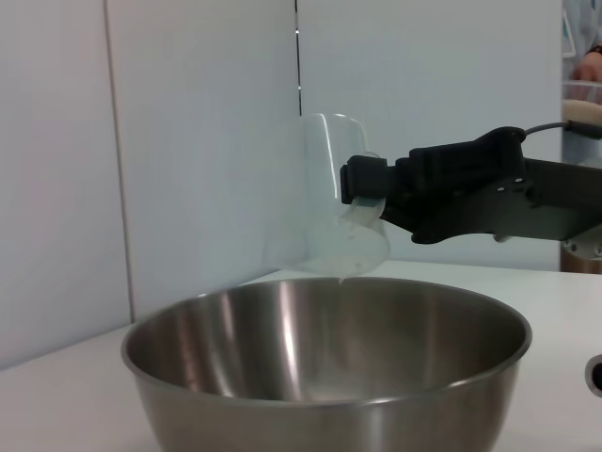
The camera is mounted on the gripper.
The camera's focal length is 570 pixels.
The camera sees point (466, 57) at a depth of 82.9 centimetres.
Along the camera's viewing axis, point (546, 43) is 78.2 centimetres out.
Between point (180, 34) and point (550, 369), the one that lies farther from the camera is point (180, 34).
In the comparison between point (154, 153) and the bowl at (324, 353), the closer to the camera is the bowl at (324, 353).
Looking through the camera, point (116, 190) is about 62.9 centimetres away.
